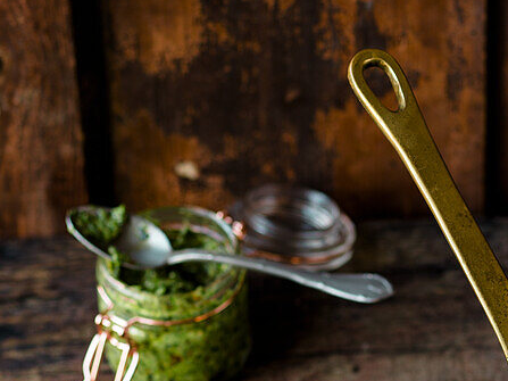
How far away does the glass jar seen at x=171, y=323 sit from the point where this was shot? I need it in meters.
0.900 metres

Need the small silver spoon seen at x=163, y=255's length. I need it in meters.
0.162 metres

